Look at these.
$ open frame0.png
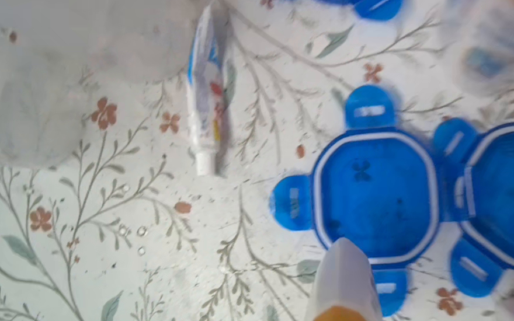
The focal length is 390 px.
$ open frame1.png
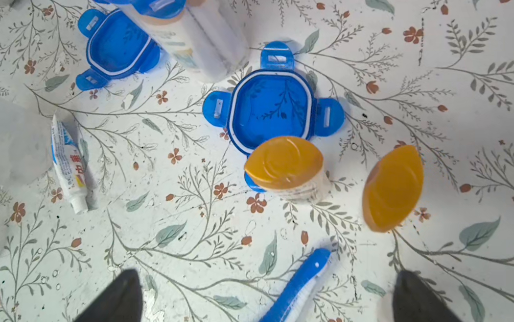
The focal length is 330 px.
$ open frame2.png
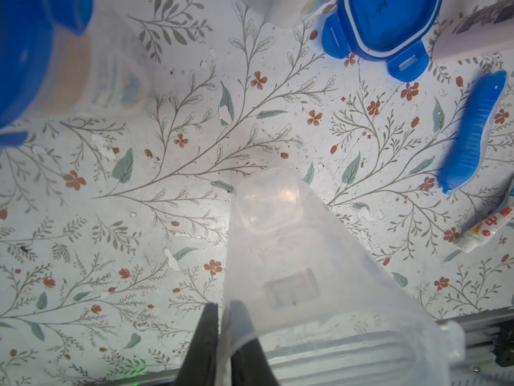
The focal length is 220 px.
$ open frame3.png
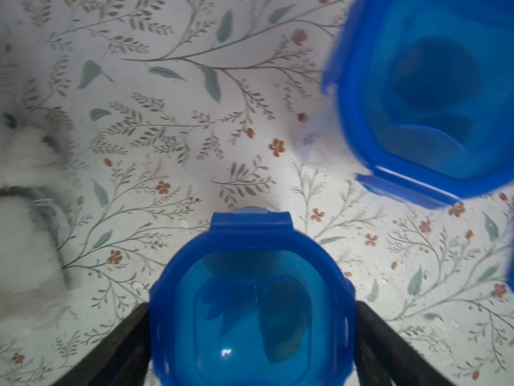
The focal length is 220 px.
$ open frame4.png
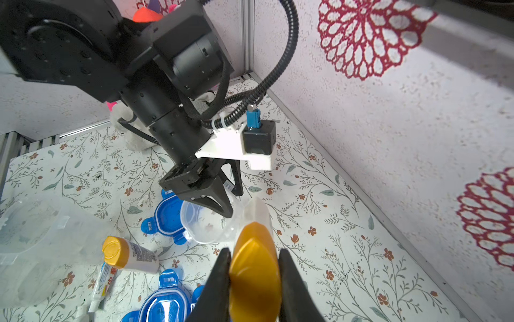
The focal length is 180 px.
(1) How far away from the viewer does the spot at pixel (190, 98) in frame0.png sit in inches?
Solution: 10.4 inches
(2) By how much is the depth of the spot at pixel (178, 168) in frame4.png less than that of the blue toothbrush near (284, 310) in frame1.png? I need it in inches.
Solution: 1.9 inches
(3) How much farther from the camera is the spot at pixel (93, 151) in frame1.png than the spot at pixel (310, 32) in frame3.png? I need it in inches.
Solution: 5.8 inches
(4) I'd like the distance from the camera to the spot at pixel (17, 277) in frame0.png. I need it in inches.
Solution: 11.9 inches
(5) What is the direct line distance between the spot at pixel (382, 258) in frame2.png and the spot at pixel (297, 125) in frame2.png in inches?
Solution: 7.1 inches
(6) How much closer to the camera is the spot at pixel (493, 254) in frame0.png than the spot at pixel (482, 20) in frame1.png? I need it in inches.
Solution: 2.3 inches
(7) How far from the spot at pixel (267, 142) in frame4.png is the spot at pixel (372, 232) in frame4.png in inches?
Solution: 13.3 inches
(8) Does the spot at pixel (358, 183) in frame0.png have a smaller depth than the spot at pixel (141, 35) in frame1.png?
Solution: Yes
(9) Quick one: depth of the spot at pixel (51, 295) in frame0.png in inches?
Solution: 11.6 inches
